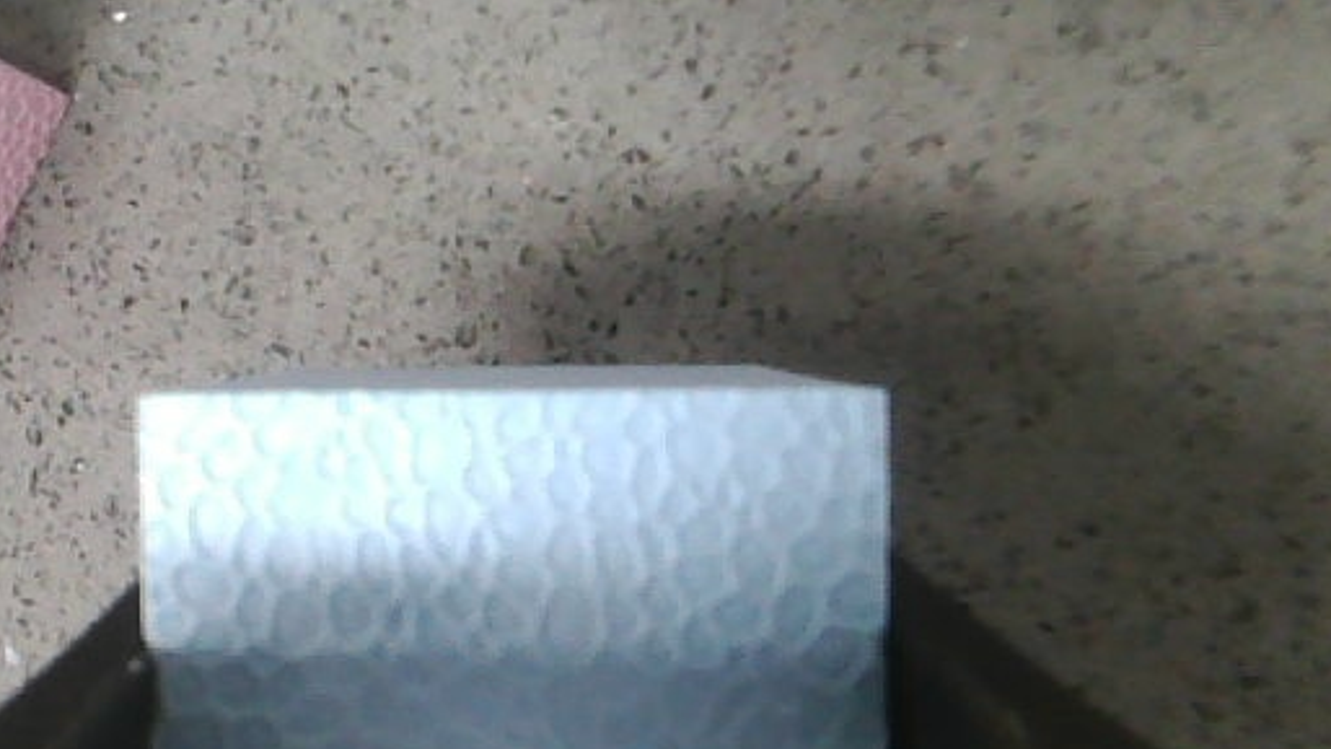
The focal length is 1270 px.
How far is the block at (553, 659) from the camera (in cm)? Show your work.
Real size ≈ 5.6 cm
Opposite edges: (151, 659), (886, 659)
Size in pixels = 886 - 151 = 735 px
Distance from the camera = focal length · real size / size in pixels = 1270 · 5.6 / 735 = 9.7 cm
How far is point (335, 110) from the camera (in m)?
0.217
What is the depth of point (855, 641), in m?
0.098
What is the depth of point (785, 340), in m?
0.196
